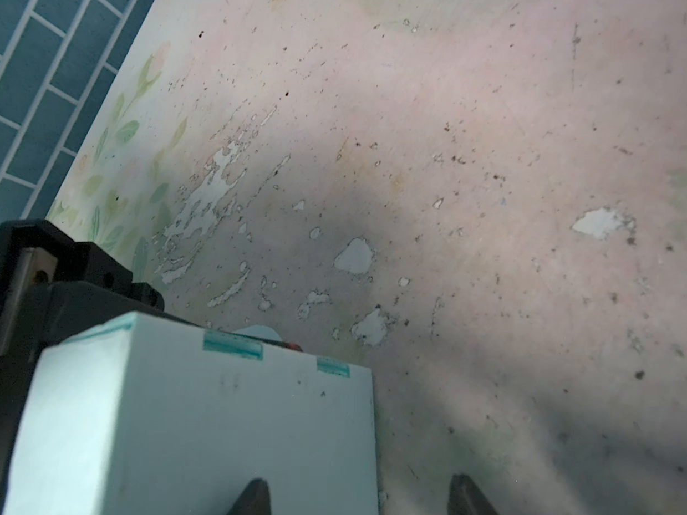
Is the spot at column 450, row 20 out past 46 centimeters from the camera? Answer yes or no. no
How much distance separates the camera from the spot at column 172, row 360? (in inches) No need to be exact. ~3 inches
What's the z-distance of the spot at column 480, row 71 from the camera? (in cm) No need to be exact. ~18 centimeters
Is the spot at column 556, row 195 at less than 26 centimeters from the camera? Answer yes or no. yes
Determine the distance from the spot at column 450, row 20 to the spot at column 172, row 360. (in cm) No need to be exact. ~20 centimeters
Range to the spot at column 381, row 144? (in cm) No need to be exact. ~20 centimeters
